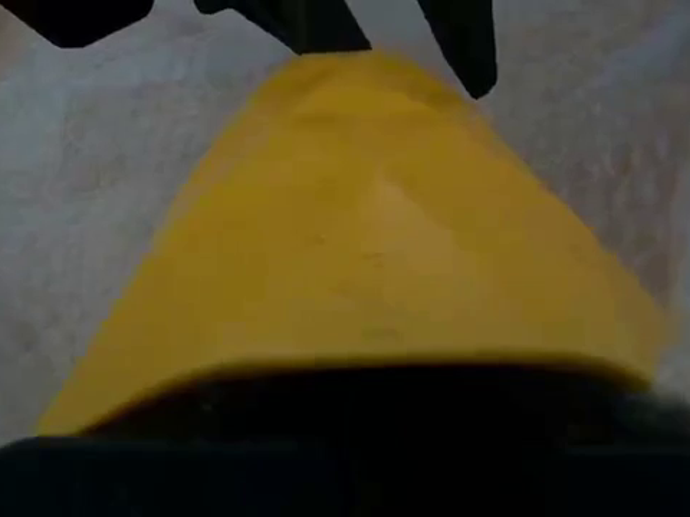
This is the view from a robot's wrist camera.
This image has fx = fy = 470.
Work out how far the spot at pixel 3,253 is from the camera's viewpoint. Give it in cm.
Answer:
Estimated at 17 cm.
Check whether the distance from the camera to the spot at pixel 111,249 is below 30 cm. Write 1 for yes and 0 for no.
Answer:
1
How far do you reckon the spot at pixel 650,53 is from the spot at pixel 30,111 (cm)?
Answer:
About 31 cm, straight-line.
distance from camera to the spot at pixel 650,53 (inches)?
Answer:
The camera is 9 in from the spot at pixel 650,53.
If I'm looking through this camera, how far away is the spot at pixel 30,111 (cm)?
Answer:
About 23 cm.
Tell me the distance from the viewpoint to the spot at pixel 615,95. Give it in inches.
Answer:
Estimated at 9 in.
